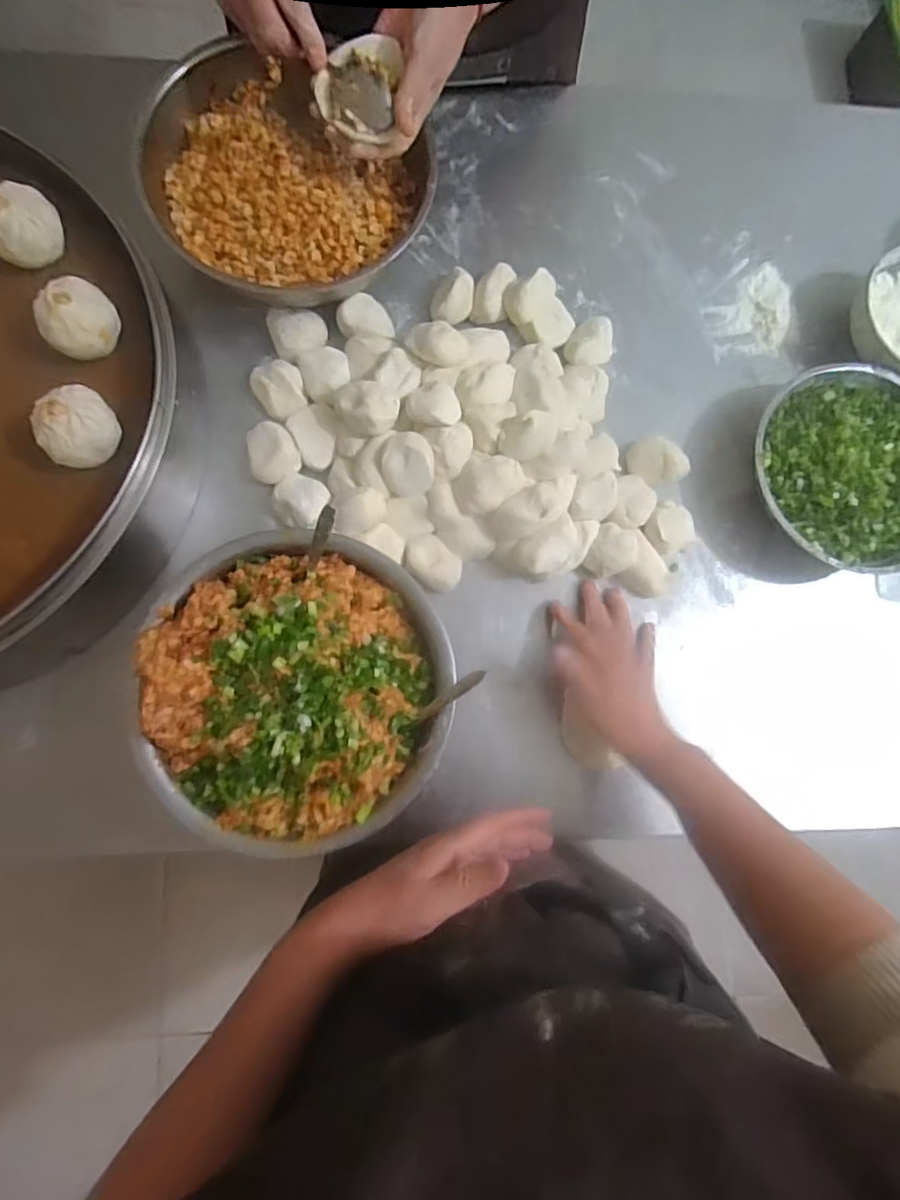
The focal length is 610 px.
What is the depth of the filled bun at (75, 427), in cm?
47.0
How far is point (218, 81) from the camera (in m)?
0.535
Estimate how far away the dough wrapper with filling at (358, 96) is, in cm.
50.5
